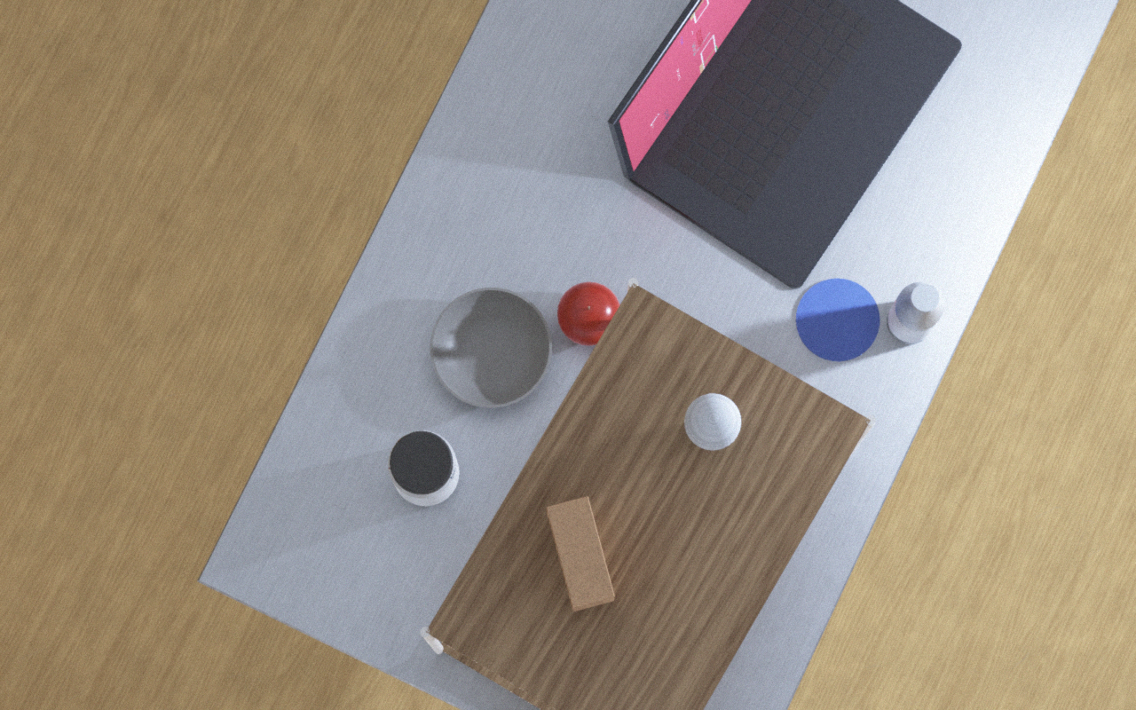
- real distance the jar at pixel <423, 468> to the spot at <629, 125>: 0.43 m
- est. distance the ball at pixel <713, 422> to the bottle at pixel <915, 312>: 0.35 m
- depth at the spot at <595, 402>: 3.03 m
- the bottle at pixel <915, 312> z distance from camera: 3.21 m
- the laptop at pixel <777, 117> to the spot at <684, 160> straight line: 0.12 m
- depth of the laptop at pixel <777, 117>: 3.37 m
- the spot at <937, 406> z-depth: 4.16 m
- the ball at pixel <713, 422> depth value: 2.97 m
